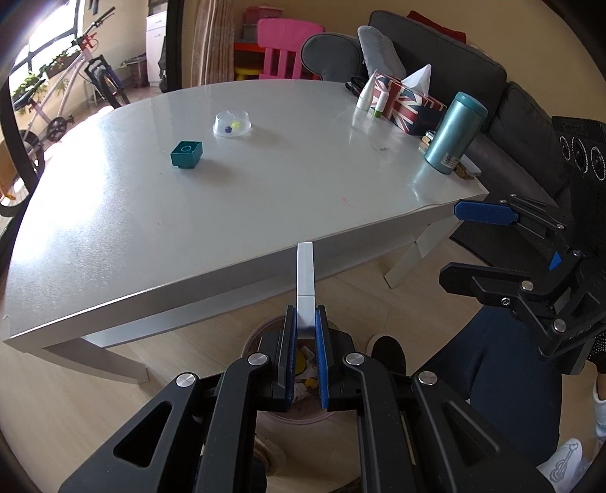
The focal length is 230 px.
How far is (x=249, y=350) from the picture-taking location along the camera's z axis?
383 millimetres

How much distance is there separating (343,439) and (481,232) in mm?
1006

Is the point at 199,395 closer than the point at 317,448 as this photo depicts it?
Yes

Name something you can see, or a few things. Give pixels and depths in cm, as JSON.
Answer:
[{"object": "slim white flat box", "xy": [306, 281], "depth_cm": 12.2}]

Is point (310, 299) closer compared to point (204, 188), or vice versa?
point (310, 299)

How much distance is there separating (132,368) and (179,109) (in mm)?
580

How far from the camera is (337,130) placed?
0.365m

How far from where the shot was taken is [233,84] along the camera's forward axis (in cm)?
44.7

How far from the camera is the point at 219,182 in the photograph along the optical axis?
9.57 inches

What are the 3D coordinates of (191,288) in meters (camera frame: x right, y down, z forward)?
(-0.103, 0.028, 0.190)

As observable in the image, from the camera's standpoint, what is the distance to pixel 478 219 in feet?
0.526

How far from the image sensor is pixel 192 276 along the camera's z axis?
180 mm

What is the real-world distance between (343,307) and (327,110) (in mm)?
532

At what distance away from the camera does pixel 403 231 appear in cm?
31.1

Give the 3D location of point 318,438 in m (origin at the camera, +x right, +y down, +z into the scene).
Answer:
(0.031, 0.463, 0.468)

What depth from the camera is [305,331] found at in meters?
0.111

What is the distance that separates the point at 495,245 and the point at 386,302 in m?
0.689

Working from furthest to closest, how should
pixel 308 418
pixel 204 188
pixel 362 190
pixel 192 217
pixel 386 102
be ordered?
pixel 386 102
pixel 308 418
pixel 362 190
pixel 204 188
pixel 192 217
